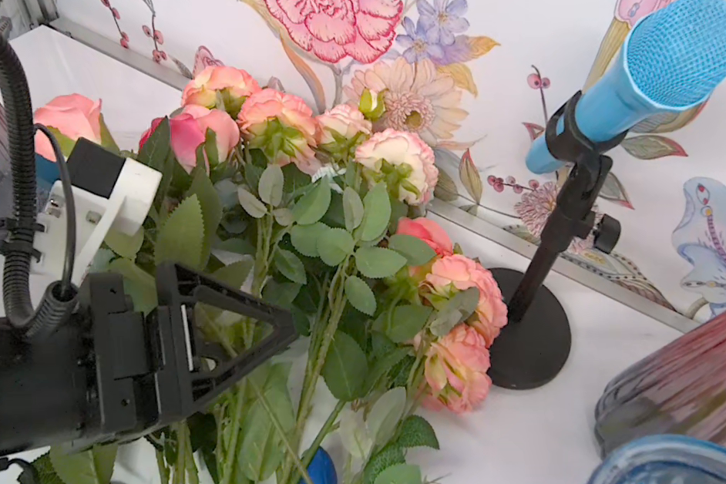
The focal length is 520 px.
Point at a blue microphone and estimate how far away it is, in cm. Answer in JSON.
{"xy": [681, 51], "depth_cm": 23.9}
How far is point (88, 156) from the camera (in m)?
0.270
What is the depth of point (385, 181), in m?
0.461
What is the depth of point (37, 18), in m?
0.705
